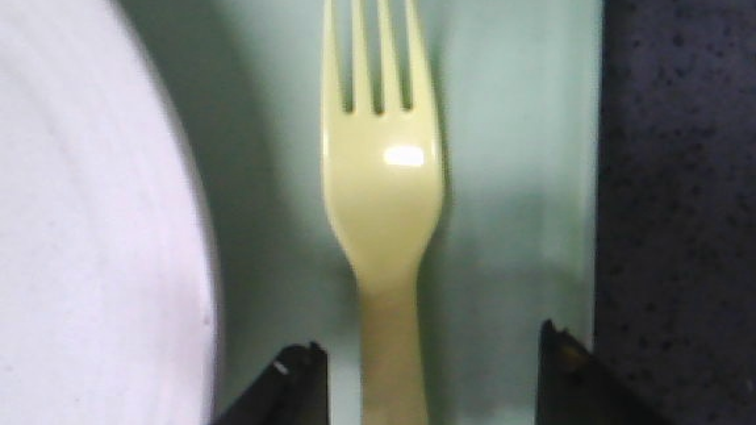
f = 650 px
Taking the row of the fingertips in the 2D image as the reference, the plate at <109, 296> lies above it.
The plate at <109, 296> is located 8.0 centimetres from the end effector's fingertips.
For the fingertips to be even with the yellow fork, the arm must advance 3.3 centimetres.
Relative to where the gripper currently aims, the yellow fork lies 1.0 centimetres to the left and 3.4 centimetres up.
